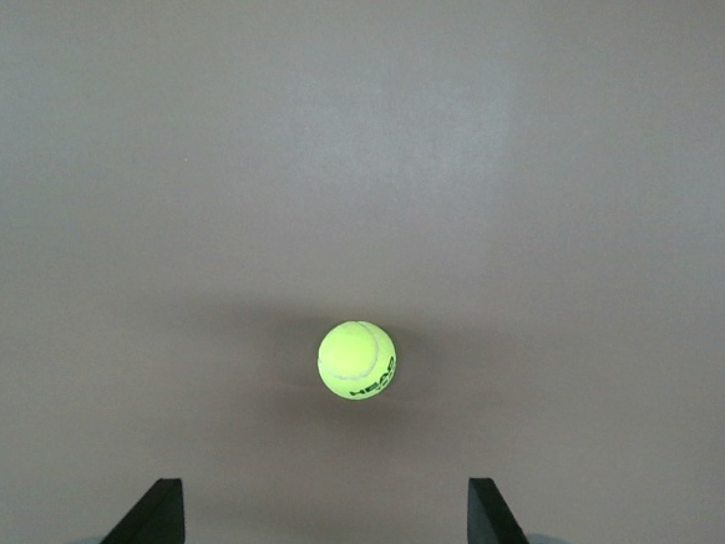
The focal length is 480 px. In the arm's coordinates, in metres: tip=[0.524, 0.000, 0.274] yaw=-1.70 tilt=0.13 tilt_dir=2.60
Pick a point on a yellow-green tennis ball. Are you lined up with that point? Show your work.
Yellow-green tennis ball: at (358, 351)
Where the gripper would land: (361, 311)
Offset right in the picture ≈ -0.001 m
Offset up in the picture ≈ -0.022 m
Picture right, in the arm's axes = (cos(yaw), sin(yaw)) = (cos(-1.70), sin(-1.70)) = (-0.129, -0.992)
Picture up, in the arm's axes = (-sin(yaw), cos(yaw)) = (0.992, -0.129)
Move = offset right × picture right + offset up × picture up = -0.001 × (-0.129, -0.992) + (-0.022) × (0.992, -0.129) = (-0.022, 0.004) m
New position = tip + move = (0.524, 0.000) + (-0.022, 0.004) = (0.502, 0.004) m
Length of the move = √((-0.022)² + 0.004²) = 0.022 m
Lined up (within 0.02 m)? 0.022 ≥ 0.02, so no
